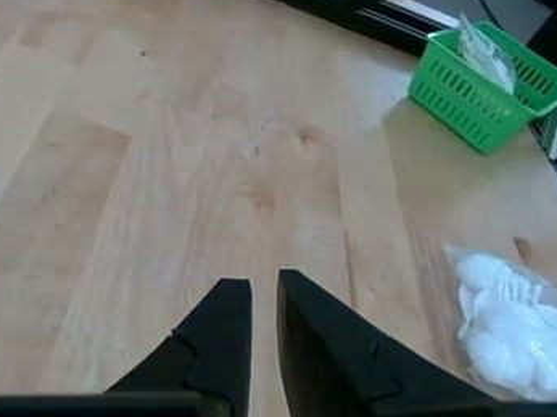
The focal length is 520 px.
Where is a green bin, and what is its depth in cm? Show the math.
Pixel: (486, 113)
Edge pixels: (426, 47), (531, 118)
Span in the image = sqrt((531 - 426)^2 + (118 - 47)^2) = 127 px
Actual span ≈ 10.2 cm
Distance from the camera = focal length * actual span / span in the image = 520 * 10.2 / 127 = 41.8 cm
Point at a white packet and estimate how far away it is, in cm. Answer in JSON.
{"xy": [528, 337], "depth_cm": 28.1}
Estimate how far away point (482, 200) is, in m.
0.40
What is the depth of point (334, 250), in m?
0.30
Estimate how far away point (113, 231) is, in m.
0.26
